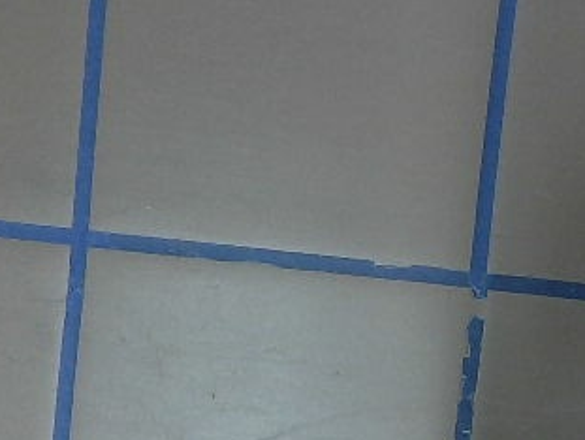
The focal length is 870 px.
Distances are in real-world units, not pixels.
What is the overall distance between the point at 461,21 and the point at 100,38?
0.212 m

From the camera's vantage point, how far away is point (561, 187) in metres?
0.499

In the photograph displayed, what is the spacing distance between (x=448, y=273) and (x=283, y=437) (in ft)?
0.458

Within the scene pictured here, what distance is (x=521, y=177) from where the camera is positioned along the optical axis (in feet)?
1.648

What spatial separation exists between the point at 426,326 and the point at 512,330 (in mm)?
51

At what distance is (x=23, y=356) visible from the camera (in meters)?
0.542

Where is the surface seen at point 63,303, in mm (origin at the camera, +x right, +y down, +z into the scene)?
(-136, 51, 540)

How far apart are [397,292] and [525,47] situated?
16.1 cm

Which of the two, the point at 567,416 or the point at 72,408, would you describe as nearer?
the point at 567,416

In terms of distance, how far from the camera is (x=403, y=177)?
51.3cm

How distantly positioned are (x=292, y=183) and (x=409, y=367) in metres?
0.129

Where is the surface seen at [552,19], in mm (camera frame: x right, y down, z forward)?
(151, -117, 503)

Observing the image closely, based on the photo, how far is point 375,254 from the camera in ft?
1.685

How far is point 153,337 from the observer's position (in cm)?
53.1

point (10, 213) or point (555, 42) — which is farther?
point (10, 213)

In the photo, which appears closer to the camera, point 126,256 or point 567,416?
point 567,416

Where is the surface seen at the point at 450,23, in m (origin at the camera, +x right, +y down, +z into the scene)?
(0.092, -0.115, 0.512)

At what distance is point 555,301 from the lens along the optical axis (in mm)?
497

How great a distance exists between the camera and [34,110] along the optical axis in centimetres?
54.6

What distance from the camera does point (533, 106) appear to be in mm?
503

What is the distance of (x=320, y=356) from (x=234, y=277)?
0.070 meters
